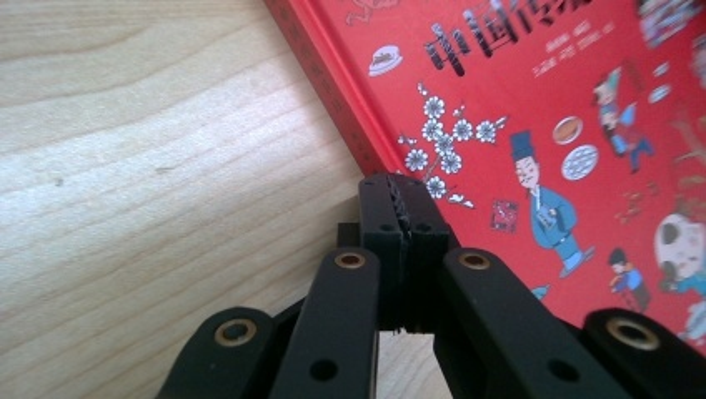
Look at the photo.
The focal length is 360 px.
**Question:** Depth order question: does the spot at pixel [185, 30] come after the spot at pixel [77, 383] going away from the camera? Answer in JSON.
**Answer:** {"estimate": true}

**Question:** At what distance from the camera does the spot at pixel [520, 49] appear (millimeters)? Answer in JSON.
**Answer:** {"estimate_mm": 135}

**Question:** Distance, the spot at pixel [22, 266] to the spot at pixel [565, 233] (millimeters)? Answer in JSON.
**Answer:** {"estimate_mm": 156}

**Question:** How far is the spot at pixel [74, 59] from where the picture was taken (millimeters)? Answer in JSON.
**Answer:** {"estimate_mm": 80}

**Question:** how far is it the spot at pixel [77, 383] to the spot at pixel [74, 59]
In millimeters, please. Answer in JSON.
**Answer:** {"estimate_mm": 69}

